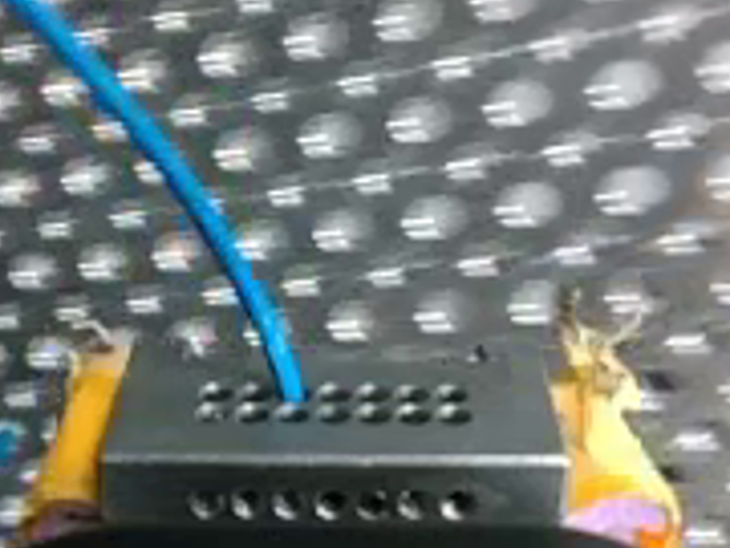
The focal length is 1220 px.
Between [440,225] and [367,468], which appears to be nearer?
[367,468]

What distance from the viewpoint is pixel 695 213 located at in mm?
235

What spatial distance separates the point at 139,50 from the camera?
0.884 ft

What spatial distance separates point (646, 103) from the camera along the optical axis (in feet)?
0.767

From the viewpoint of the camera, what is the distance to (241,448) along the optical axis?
10.5cm

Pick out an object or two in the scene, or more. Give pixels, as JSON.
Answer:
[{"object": "black connector", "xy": [334, 448]}, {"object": "blue cable", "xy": [83, 71]}]

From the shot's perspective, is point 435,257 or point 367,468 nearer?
point 367,468

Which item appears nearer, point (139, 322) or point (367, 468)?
point (367, 468)

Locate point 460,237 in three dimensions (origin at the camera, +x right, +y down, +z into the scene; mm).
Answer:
(20, -7, 252)

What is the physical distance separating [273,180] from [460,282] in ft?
0.152

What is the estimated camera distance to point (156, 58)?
0.268 metres

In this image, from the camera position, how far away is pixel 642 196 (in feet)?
0.779

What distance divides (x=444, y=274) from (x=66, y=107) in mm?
96

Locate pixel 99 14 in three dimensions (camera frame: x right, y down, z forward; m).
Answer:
(-0.058, -0.057, 0.271)

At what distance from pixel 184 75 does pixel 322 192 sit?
4.0cm

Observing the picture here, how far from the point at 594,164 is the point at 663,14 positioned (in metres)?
0.030

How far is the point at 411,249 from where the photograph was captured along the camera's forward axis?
0.256m

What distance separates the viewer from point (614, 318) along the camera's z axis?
0.801ft
